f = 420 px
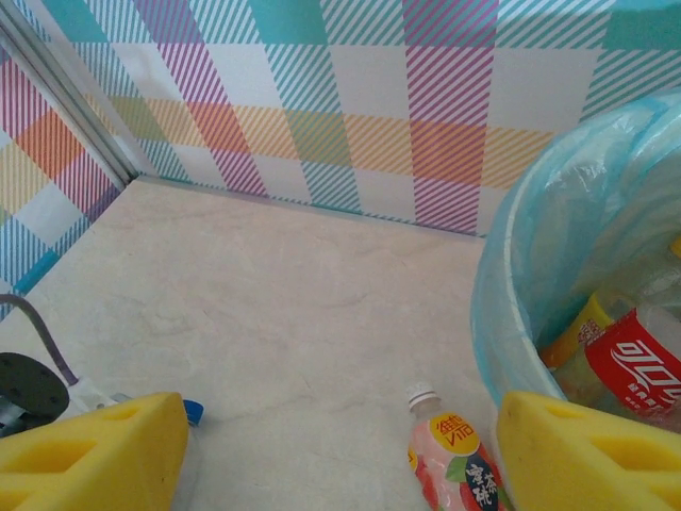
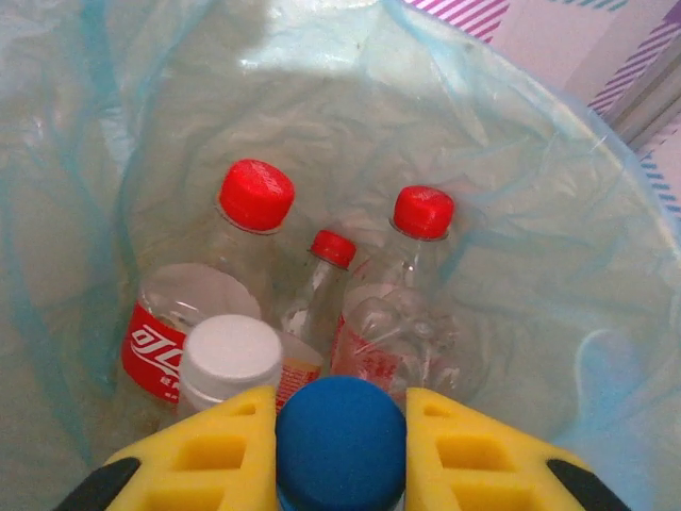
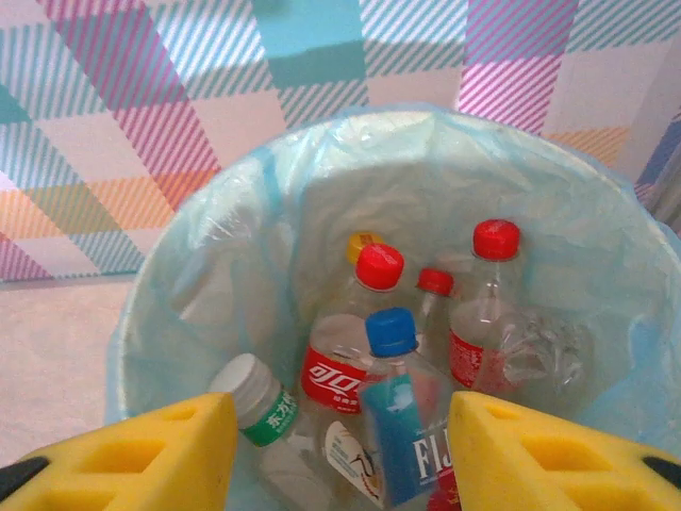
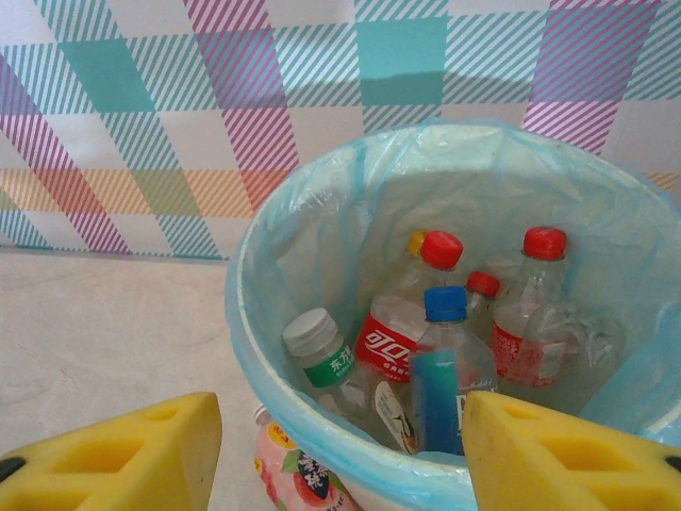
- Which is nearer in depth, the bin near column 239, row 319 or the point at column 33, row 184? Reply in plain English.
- The nearer one is the bin near column 239, row 319.
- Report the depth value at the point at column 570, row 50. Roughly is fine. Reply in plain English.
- Its depth is about 392 millimeters.
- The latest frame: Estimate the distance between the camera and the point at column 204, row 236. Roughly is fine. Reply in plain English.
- Roughly 683 millimeters from the viewpoint.
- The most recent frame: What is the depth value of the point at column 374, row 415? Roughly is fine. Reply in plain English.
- It's roughly 319 millimeters from the lens.
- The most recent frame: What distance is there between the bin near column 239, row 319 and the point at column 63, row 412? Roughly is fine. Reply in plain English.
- Best guess: 455 millimeters.
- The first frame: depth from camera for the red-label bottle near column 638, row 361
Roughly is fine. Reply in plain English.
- Looks like 266 millimeters.
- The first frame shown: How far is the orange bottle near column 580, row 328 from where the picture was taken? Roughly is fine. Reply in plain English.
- Approximately 353 millimeters.
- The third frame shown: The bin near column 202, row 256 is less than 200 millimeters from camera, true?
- no
